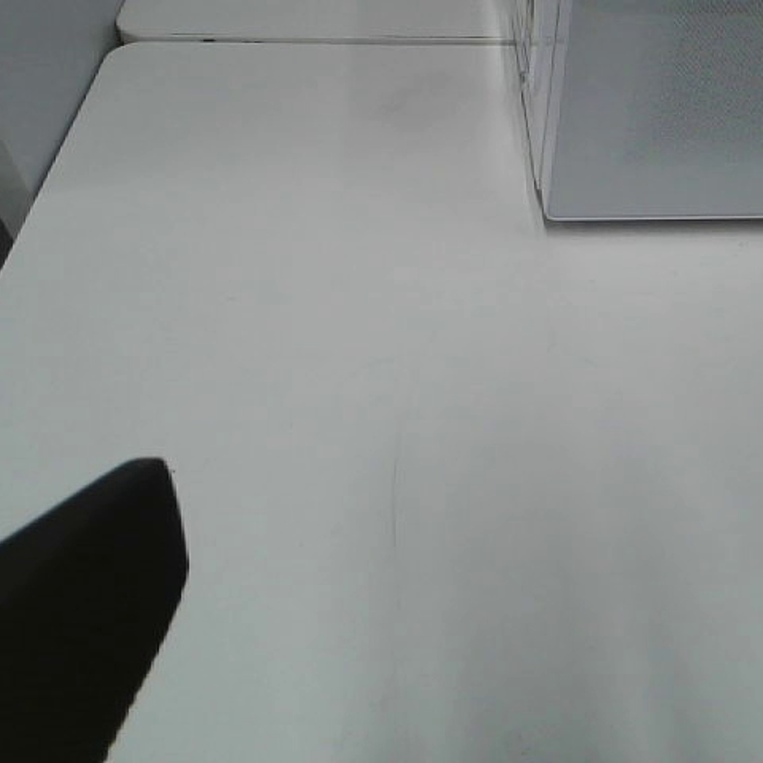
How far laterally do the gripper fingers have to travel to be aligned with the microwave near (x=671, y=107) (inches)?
4.5 in right
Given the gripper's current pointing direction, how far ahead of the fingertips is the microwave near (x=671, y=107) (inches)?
about 15.6 in
